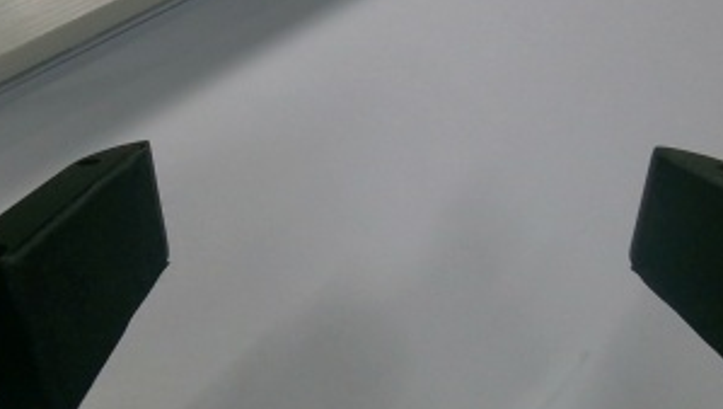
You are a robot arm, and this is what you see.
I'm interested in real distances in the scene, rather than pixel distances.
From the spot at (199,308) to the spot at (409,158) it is 8.1 centimetres.
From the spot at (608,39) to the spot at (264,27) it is 14.0 centimetres.
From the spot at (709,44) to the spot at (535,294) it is 14.5 centimetres.
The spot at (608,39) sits 21.1 centimetres from the camera.
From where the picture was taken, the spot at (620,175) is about 17.7 centimetres away.
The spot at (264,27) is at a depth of 20.6 centimetres.
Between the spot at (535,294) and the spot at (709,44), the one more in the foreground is the spot at (535,294).
